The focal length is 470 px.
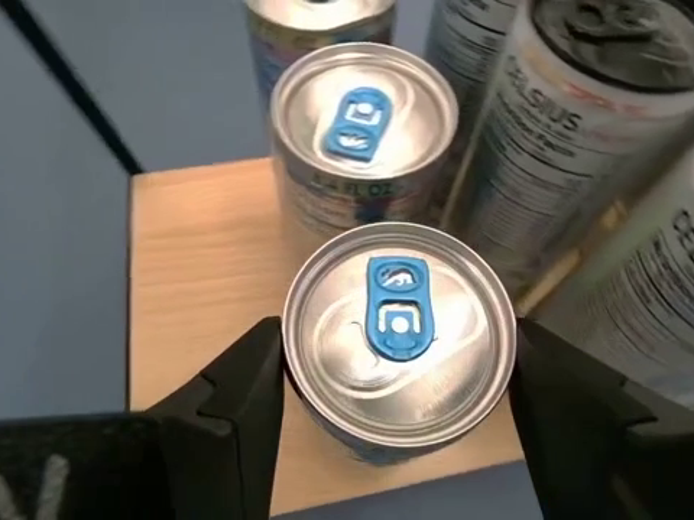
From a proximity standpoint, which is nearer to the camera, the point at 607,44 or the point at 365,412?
the point at 365,412

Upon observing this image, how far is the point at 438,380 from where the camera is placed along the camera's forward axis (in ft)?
0.304

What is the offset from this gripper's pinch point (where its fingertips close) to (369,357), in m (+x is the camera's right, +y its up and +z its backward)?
(-0.008, -0.001, 0.014)

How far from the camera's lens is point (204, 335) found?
22.4 cm

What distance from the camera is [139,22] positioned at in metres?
0.366

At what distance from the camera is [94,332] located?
0.266m

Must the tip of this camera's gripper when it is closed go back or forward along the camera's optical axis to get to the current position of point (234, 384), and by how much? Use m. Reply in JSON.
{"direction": "back", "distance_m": 0.037}

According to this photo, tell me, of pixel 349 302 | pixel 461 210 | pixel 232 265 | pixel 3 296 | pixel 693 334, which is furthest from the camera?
pixel 3 296

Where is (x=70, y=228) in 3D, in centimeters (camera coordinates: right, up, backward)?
(-17.3, 1.9, -29.2)

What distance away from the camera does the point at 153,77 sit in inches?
13.58

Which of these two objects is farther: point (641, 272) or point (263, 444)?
point (641, 272)

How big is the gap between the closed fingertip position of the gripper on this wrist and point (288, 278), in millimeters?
136

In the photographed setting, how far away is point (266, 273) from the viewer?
0.239 meters

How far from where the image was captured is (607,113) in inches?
4.86

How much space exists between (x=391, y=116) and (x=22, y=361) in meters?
0.249

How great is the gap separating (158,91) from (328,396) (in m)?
0.319

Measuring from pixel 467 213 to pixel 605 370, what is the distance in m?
0.117

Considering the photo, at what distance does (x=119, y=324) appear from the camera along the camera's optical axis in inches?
10.60

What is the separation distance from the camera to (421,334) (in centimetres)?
9.6

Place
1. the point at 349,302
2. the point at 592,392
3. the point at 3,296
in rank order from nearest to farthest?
the point at 592,392 → the point at 349,302 → the point at 3,296

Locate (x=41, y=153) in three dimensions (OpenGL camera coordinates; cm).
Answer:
(-20.5, 7.1, -31.3)

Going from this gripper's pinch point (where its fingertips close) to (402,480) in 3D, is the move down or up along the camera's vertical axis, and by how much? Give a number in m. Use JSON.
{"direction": "down", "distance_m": 0.078}

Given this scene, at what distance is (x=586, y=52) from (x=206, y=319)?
0.189 meters

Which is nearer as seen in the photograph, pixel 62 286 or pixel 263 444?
pixel 263 444

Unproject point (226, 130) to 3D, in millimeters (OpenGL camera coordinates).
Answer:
(-85, 91, -329)

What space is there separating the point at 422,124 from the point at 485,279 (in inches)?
2.05

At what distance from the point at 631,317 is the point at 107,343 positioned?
256mm
